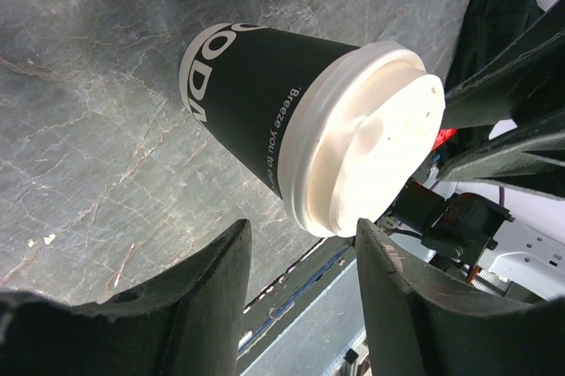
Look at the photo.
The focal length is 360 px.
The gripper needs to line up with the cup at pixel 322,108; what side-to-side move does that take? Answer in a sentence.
I'd say 0.7 cm right.

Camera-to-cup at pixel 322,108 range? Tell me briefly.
About 11.6 cm from the camera.

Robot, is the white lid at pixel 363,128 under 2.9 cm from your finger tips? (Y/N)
N

